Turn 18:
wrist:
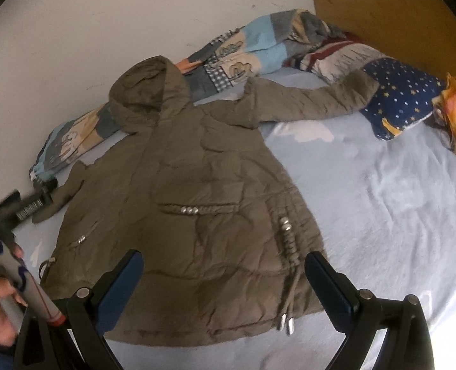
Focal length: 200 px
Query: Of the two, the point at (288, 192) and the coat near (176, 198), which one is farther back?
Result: coat near (176, 198)
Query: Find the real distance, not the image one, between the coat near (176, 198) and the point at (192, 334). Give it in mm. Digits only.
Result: 191
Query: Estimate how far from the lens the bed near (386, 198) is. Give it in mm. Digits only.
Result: 215
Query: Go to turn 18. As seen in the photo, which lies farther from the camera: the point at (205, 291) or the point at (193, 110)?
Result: point at (193, 110)
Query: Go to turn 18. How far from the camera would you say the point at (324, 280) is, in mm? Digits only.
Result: 79
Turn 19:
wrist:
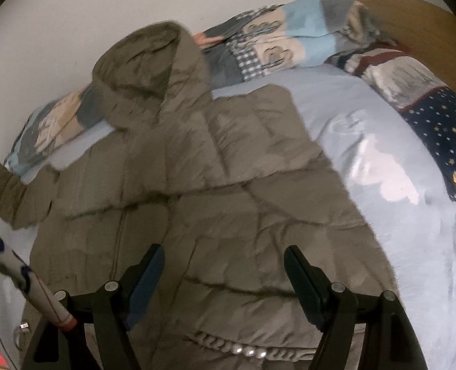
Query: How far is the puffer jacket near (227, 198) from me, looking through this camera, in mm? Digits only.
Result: 210
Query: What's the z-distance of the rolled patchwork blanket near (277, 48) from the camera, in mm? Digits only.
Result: 422
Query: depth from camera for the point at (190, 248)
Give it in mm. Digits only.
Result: 176
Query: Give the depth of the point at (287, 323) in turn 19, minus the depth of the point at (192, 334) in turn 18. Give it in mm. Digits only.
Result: -44
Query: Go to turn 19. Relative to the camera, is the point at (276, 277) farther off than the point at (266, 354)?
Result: yes
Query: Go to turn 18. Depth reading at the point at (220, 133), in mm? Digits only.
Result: 397
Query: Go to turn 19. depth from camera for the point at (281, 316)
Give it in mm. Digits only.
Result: 121
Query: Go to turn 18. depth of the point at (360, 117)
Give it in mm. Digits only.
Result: 363
